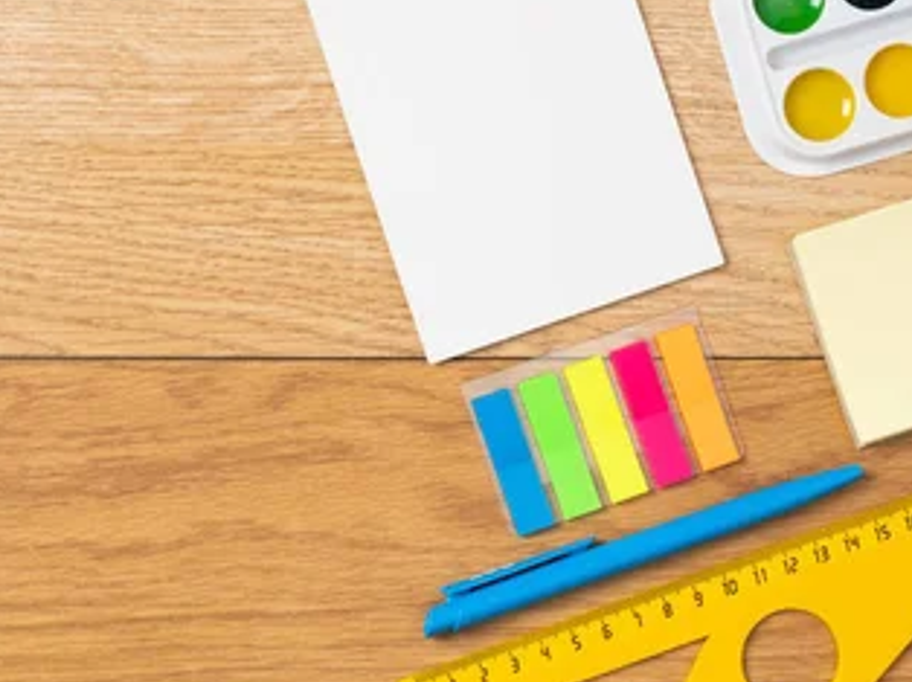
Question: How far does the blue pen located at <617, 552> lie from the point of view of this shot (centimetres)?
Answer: Roughly 79.9 centimetres.

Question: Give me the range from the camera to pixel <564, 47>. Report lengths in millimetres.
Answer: I'd say 808 millimetres.

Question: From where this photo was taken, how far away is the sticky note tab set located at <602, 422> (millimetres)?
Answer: It's roughly 808 millimetres from the lens.

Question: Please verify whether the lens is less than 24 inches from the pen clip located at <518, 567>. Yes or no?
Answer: no

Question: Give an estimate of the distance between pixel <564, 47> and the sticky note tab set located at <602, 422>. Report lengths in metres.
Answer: I'd say 0.116 metres.

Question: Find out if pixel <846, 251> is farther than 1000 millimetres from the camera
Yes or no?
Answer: no

